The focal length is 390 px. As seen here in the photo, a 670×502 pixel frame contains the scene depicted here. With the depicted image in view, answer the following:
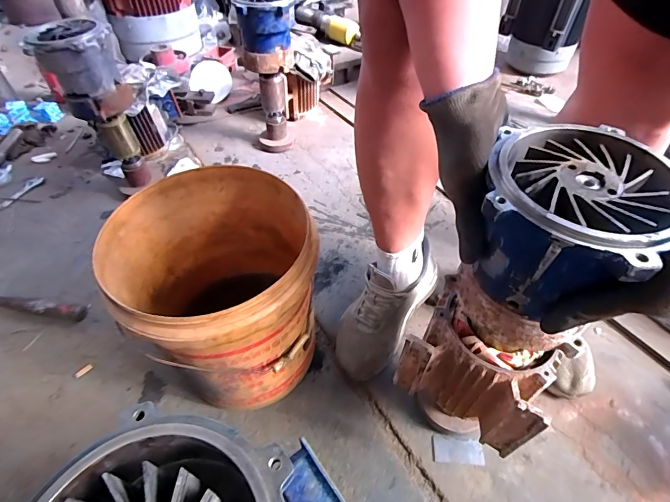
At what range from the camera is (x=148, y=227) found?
61.5 centimetres

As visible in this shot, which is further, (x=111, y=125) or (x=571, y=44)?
(x=571, y=44)

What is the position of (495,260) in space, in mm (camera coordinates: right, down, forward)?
(147, 9, 355)

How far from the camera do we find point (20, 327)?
0.833m

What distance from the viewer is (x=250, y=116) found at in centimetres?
142.0

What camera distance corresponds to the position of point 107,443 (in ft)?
0.807

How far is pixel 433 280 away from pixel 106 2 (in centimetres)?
175.9

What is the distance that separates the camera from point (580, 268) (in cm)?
29.8

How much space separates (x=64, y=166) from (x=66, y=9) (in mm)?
464

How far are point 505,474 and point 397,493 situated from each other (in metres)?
0.175

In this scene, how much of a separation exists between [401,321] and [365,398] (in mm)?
154

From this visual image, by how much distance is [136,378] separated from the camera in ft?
2.461

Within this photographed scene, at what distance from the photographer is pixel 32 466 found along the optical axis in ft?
2.131

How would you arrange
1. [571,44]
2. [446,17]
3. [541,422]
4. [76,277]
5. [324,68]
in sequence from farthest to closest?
[571,44]
[324,68]
[76,277]
[541,422]
[446,17]

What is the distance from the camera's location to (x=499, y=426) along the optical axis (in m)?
0.478

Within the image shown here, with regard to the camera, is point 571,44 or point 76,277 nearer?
point 76,277

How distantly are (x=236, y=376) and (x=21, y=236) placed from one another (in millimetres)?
869

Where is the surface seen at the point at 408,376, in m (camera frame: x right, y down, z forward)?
(0.106, 0.181, 0.560)

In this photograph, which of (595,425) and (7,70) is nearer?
(595,425)

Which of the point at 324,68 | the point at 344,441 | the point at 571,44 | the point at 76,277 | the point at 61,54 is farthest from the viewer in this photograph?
the point at 571,44

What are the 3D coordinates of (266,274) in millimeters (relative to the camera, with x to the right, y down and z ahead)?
(-136, 48, 766)

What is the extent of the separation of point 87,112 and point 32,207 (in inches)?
16.99

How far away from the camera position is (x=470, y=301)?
1.334 ft
